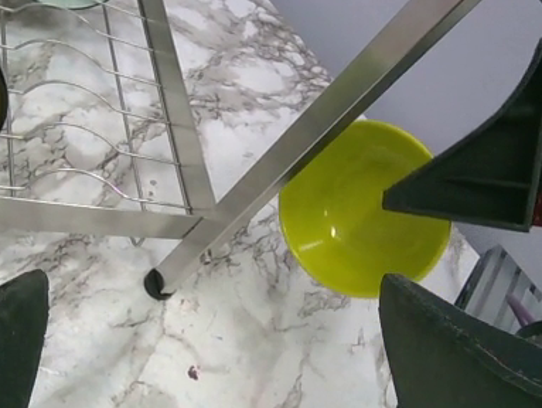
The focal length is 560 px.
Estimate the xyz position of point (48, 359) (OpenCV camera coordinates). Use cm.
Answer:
(-13.1, 9.2, 31.7)

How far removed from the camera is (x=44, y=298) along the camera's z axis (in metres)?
0.144

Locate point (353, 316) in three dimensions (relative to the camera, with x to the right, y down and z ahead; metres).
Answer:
(0.074, 0.102, 0.507)

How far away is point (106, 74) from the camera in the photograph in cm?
47.9

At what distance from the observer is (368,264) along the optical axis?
36.7cm

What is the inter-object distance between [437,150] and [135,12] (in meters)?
0.412

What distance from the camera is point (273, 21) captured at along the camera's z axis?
72.1 cm

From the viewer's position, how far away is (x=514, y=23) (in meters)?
0.635

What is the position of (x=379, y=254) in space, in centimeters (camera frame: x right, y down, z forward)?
(7.0, 3.3, 36.5)

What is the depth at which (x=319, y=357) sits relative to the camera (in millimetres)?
453

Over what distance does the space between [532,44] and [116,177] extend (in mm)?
486

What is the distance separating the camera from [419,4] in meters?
0.232

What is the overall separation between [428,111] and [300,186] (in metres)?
0.409

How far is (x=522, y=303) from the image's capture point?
2.295ft

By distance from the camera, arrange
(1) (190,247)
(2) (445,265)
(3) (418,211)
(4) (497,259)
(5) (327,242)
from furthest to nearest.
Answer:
(4) (497,259) → (2) (445,265) → (5) (327,242) → (1) (190,247) → (3) (418,211)

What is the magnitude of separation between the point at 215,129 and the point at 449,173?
26.7cm

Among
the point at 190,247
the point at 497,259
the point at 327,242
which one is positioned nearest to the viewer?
the point at 190,247

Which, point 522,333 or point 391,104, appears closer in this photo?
point 522,333

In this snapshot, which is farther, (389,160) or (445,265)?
(445,265)

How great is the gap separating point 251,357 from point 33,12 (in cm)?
34.0

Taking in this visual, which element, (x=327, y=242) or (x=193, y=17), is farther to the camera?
(x=193, y=17)

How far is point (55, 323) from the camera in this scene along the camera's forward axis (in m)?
0.332

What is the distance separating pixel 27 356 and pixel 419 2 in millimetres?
197
